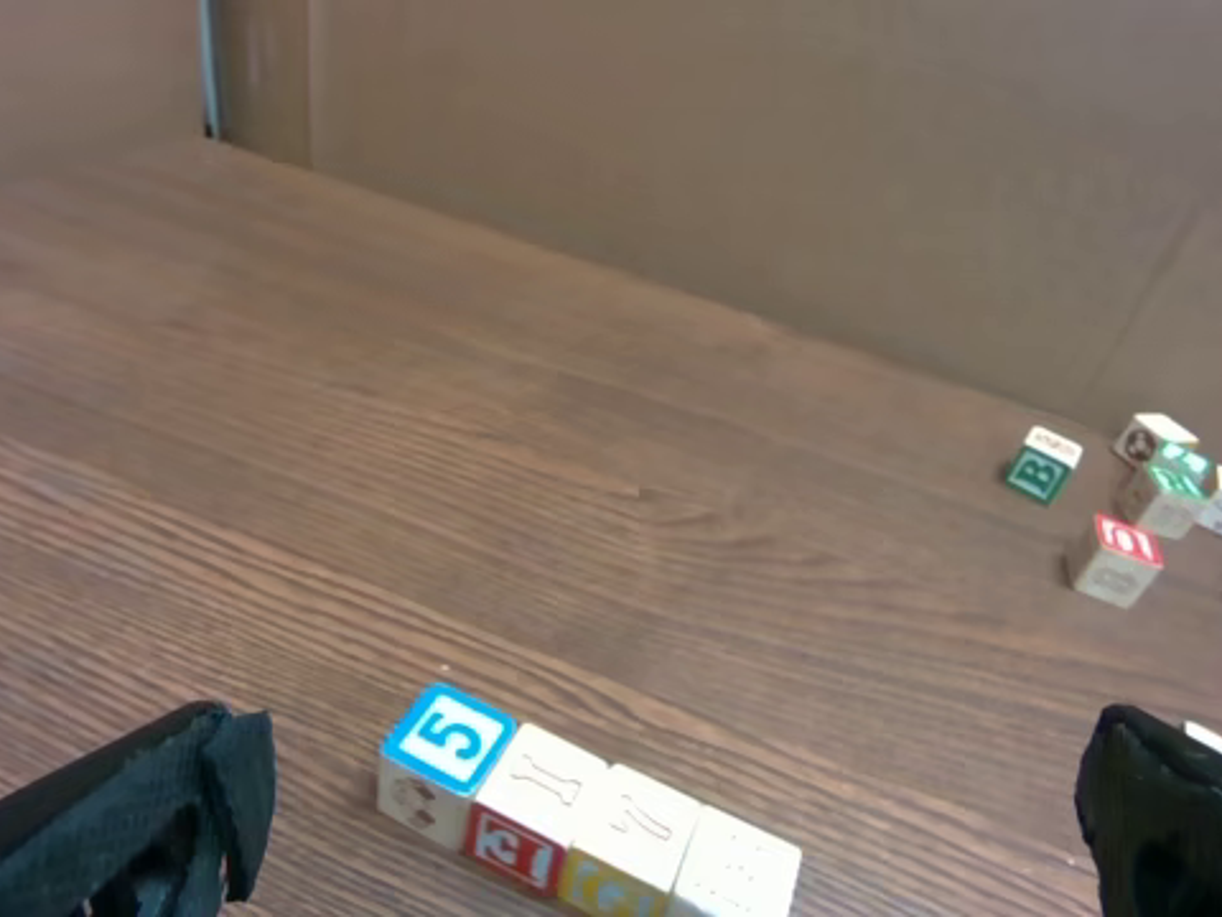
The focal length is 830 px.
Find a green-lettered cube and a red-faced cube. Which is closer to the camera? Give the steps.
Green-lettered cube: pixel (1050, 457), depth ≈ 47.7 cm
Red-faced cube: pixel (546, 775), depth ≈ 23.8 cm
Compare the depths: 23.8 < 47.7
Answer: red-faced cube
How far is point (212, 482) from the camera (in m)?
0.349
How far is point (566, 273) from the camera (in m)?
0.609
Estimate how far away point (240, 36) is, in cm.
64.5
